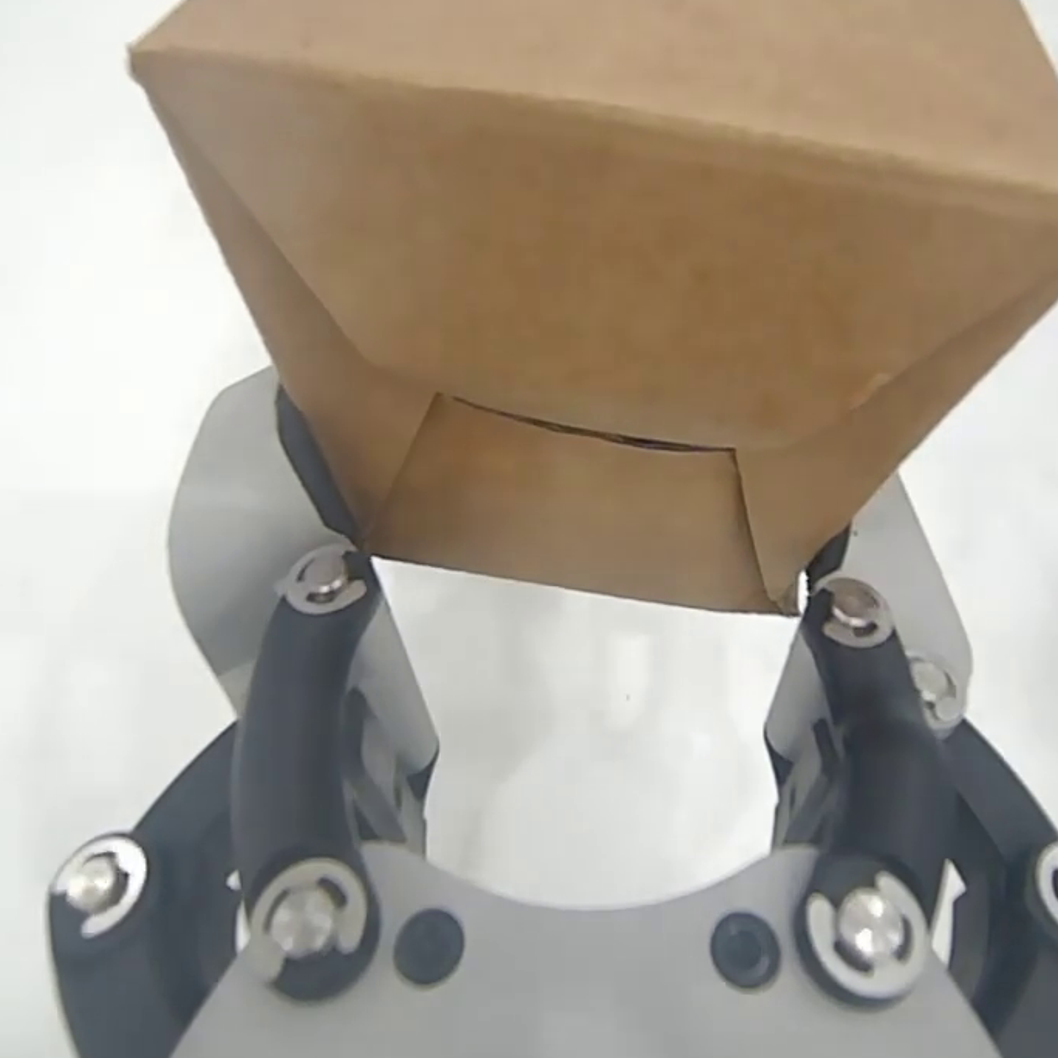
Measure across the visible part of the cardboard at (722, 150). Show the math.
Physical size ~ 8.9 cm
Edge pixels: (276, 366), (1020, 8)
Size in pixels = sqrt((1020 - 276)**2 + (366 - 8)**2) = 826 px
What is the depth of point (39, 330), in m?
0.21
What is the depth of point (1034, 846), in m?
0.07
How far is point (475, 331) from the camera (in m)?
0.08
